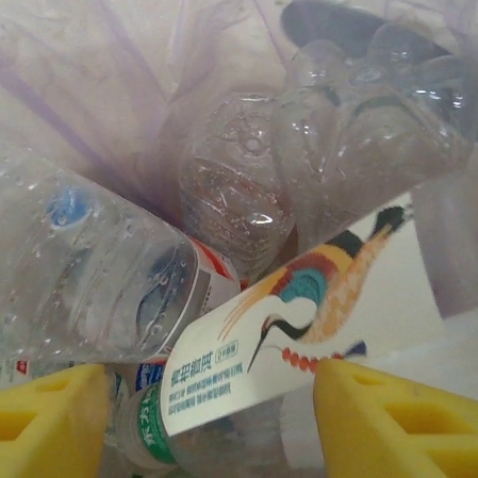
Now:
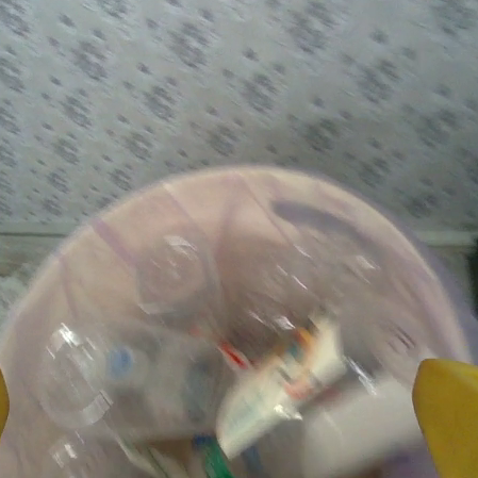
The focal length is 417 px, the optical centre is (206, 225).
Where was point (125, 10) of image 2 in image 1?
out of view
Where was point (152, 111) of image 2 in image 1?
out of view
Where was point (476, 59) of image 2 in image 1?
out of view
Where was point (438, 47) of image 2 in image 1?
out of view
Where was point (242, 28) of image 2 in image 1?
out of view
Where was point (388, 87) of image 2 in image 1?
out of view
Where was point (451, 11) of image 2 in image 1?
out of view
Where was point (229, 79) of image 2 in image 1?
out of view
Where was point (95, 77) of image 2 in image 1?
out of view
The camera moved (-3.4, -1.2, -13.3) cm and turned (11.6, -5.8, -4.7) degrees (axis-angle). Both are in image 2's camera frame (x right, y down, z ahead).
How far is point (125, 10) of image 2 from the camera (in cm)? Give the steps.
Same point in image 1: out of view, so can't triangulate
Depth ≈ 38.8 cm
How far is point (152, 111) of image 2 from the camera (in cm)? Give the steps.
Same point in image 1: out of view, so can't triangulate
Depth ≈ 48.8 cm
